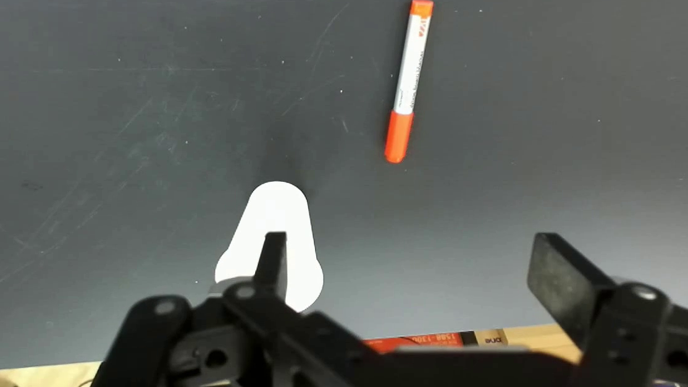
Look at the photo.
- So how far away from us is the spot at (436,313) in this picture? Reply in plain English.
- About 0.569 m.
- Of the spot at (414,318) and the spot at (339,216), which is a longer way from the camera? Reply in plain English.
- The spot at (414,318) is the more distant one.
- How far is the spot at (505,182) from me, looking through this camera? Reply in plain English.
- 0.463 m, roughly.
- Need the closer of the spot at (577,212) and the spot at (675,324) to the camera. Reply in plain English.
- It looks like the spot at (675,324) is nearer.
- distance the spot at (339,216) and the spot at (274,276)
Reply in plain English.
- Somewhere around 0.352 m.
- How far off is the spot at (505,182) from the spot at (414,318)? Reply in plain English.
- 0.213 m
